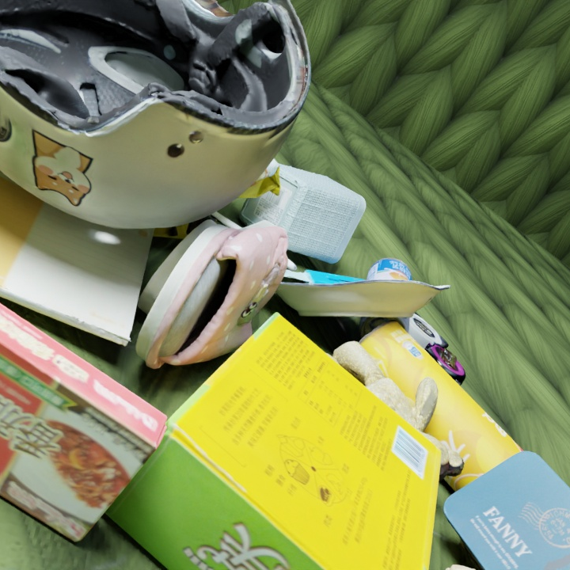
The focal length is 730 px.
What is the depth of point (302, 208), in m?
0.811
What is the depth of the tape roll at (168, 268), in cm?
54.4
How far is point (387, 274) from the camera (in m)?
0.803
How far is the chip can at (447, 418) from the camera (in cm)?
64.7
